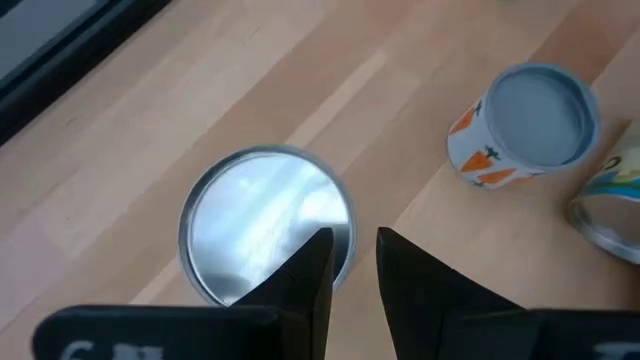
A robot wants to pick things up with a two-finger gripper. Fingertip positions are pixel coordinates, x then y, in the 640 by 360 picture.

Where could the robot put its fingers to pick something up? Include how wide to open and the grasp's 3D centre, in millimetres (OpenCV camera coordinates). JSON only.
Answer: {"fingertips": [[469, 82], [551, 191]], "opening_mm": 88, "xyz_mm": [123, -32, 212]}

